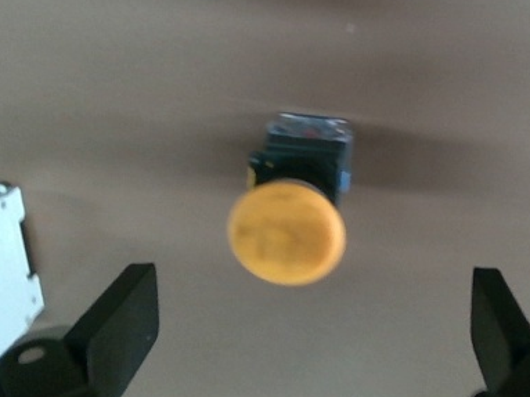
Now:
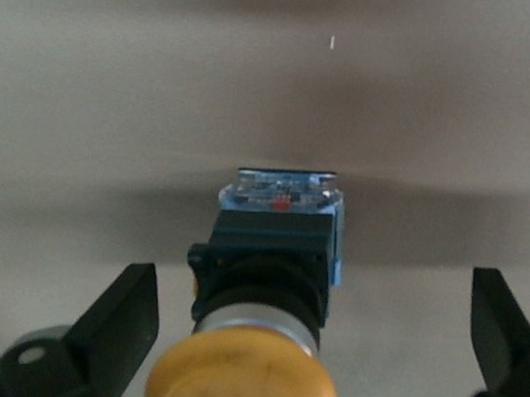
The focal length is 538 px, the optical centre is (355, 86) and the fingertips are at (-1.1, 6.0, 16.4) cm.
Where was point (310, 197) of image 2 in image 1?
[329, 131]
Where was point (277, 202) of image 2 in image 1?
[307, 133]
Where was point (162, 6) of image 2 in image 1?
out of view
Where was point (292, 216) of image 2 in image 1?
[317, 140]
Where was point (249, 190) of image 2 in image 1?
[287, 125]
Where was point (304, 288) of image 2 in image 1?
[325, 178]
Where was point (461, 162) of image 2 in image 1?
[441, 118]
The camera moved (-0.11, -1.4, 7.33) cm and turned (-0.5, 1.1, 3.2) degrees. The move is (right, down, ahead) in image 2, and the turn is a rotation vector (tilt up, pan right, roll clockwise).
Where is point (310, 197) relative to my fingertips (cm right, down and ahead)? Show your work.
Match in image 1: (329, 131)
Lens distortion: small
With the camera's turn undone = (329, 131) rotated by (0.5, -1.1, -3.2) degrees = (321, 128)
Parallax in y = 128 − 197 = -69 px
Pixels from centre = 128 − 86 = 42 px
Depth = (focal length × move down − pixels from centre × move ahead) ÷ parallax = (538 × (-1.4) − 42 × 7.33) ÷ (-69) = (-753.2 − 307.86) ÷ (-69) = -1061.06 ÷ (-69) = 15.4 cm
Right of the camera = (x − centre x) × depth ÷ focal length = (310 − 355) × 15.4 ÷ 538 = -1.3 cm
Down from the camera = (y − centre y) × depth ÷ focal length = (197 − 86) × 15.4 ÷ 538 = 3.2 cm
From the fingertips = (right, down, depth) − fingertips = (-1.3, 3.2, 15.4) − (-1.1, 6.0, 16.4) = (-0.2, -2.8, -1.0) cm
Would closing now pinch that exact spot? no
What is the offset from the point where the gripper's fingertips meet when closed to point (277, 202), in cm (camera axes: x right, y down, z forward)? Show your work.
Match in image 1: (307, 133)
Lens distortion: small
With the camera's turn undone = (307, 133) rotated by (0.5, -1.1, -3.2) degrees = (299, 131)
Parallax in y = 131 − 202 = -71 px
Pixels from centre = 131 − 86 = 45 px
Depth = (focal length × move down − pixels from centre × move ahead) ÷ parallax = (538 × (-1.4) − 45 × 7.33) ÷ (-71) = (-753.2 − 329.85) ÷ (-71) = -1083.05 ÷ (-71) = 15.3 cm
Right of the camera = (x − centre x) × depth ÷ focal length = (277 − 355) × 15.3 ÷ 538 = -2.2 cm
Down from the camera = (y − centre y) × depth ÷ focal length = (202 − 86) × 15.3 ÷ 538 = 3.3 cm
From the fingertips = (right, down, depth) − fingertips = (-2.2, 3.3, 15.3) − (-1.1, 6.0, 16.4) = (-1.1, -2.7, -1.1) cm
Would closing now pinch that exact spot? no
